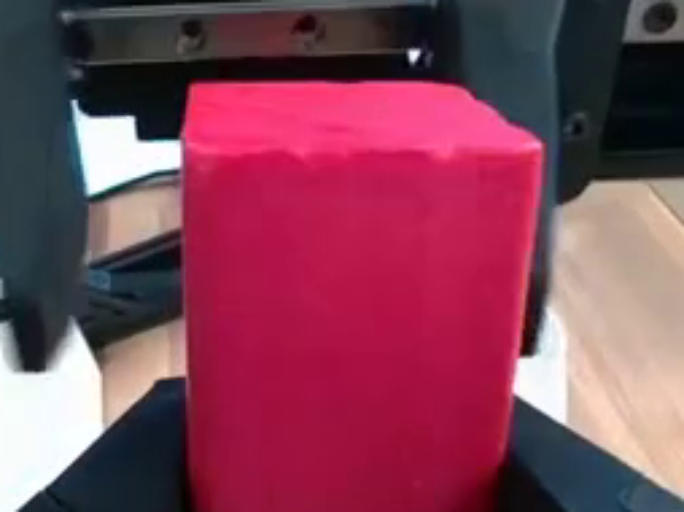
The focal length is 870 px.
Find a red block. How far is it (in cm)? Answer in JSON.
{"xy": [359, 181], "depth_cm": 7.2}
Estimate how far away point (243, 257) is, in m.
0.07
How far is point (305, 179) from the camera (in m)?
0.07
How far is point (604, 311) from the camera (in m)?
0.47
